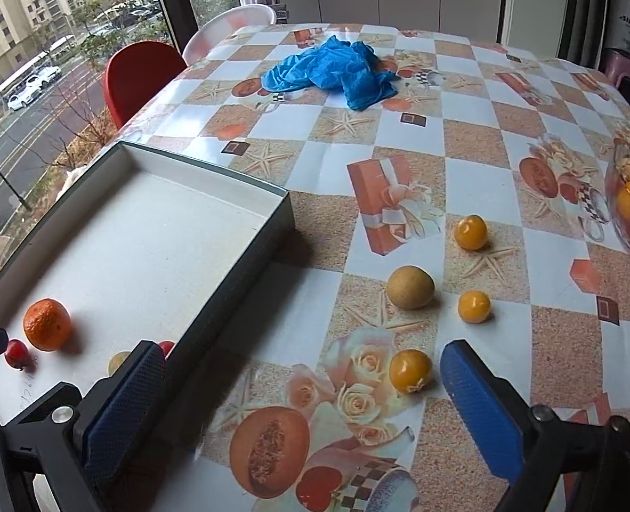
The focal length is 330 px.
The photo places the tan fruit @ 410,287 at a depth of 0.173 metres.
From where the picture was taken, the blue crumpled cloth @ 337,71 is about 0.307 metres away.
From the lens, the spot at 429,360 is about 0.154 metres away.
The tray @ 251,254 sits 0.188 metres from the camera.
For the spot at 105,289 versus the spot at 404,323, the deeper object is the spot at 105,289.
